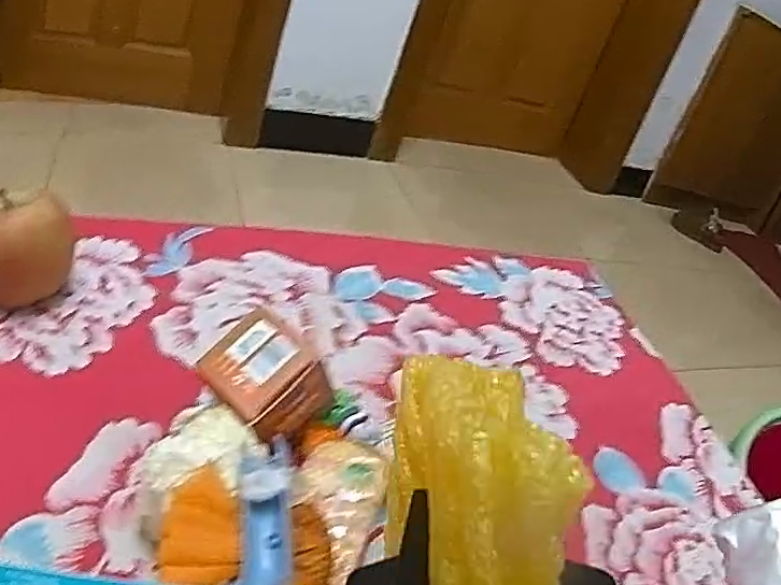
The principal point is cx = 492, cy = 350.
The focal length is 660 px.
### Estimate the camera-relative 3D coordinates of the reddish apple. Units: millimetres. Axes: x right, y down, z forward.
(-249, -49, 285)

